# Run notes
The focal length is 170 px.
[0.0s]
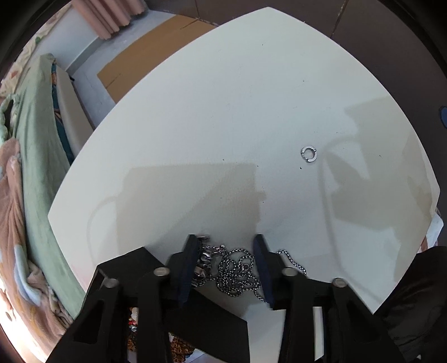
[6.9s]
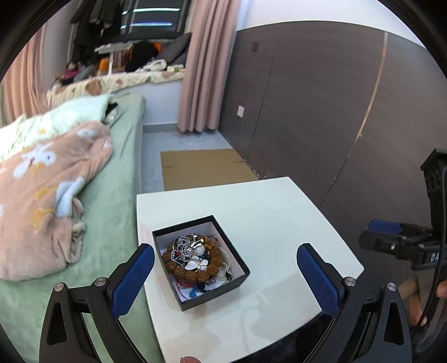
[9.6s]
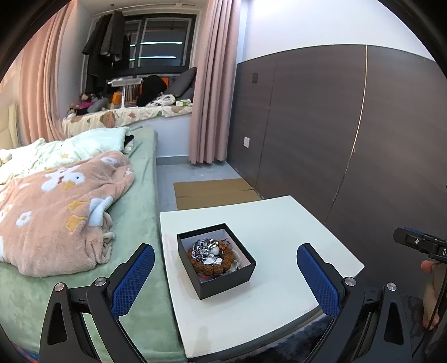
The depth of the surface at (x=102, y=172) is 0.522 m.
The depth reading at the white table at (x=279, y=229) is 0.434 m.
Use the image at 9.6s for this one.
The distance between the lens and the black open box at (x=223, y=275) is 0.235 m.
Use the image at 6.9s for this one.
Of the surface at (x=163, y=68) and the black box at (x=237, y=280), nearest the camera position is the black box at (x=237, y=280).
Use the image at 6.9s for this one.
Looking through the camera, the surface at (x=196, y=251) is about 0.253 m away.
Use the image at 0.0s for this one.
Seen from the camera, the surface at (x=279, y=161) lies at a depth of 0.127 m.
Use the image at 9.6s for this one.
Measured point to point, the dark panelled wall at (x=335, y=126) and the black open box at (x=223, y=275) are 0.854 m apart.
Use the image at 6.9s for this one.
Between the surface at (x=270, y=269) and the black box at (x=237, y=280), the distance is 0.101 m.
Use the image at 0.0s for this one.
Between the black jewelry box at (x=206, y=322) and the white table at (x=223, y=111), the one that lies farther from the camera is the white table.
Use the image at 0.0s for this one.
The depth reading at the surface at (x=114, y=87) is 0.699 m.
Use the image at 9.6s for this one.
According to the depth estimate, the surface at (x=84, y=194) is 0.363 m from the camera.
